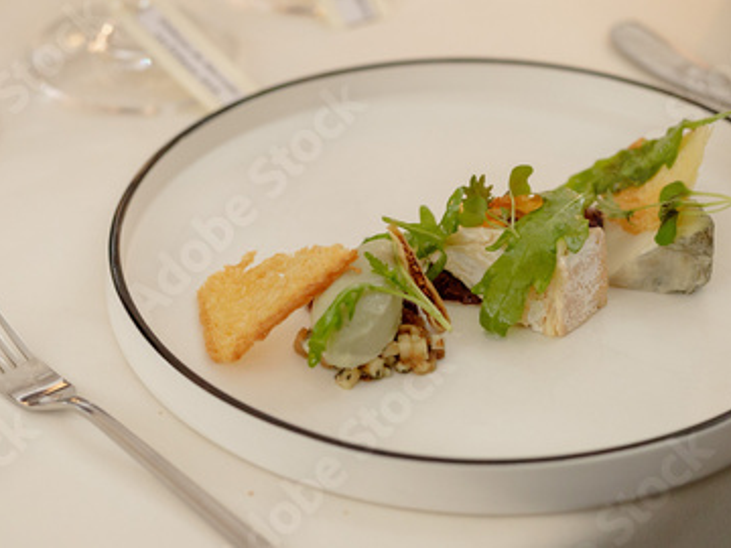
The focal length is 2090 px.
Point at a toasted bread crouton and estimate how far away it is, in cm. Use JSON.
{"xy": [262, 295], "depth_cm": 59.0}
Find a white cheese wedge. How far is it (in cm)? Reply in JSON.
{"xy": [561, 291], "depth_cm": 59.3}
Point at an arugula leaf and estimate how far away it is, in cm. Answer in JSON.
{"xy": [640, 159], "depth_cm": 63.6}
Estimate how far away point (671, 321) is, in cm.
60.9
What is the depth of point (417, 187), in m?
0.675
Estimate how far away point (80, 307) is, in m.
0.639
